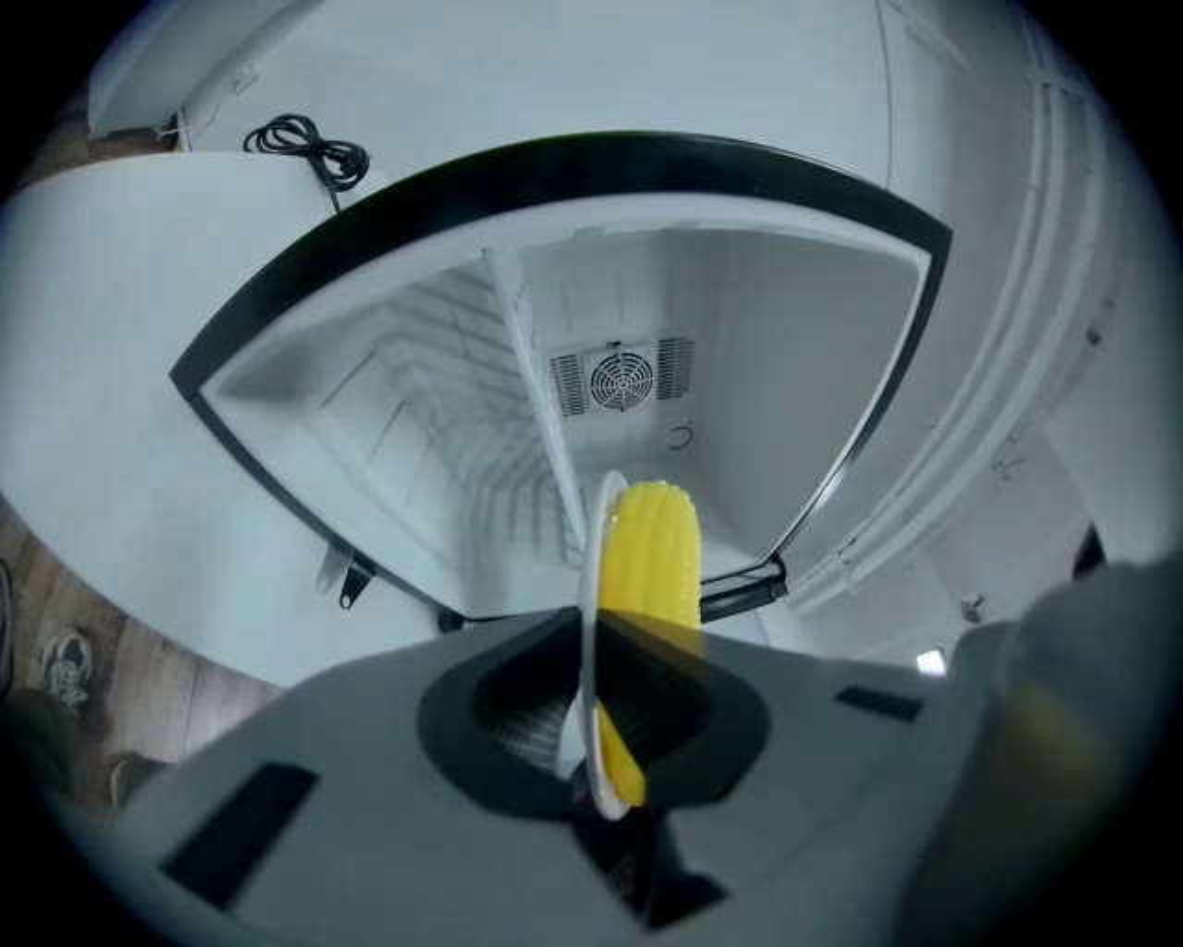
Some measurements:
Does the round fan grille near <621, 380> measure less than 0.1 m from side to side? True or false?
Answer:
True
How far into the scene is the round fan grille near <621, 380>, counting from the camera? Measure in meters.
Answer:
The round fan grille near <621, 380> lies at roughly 0.338 m from the camera.
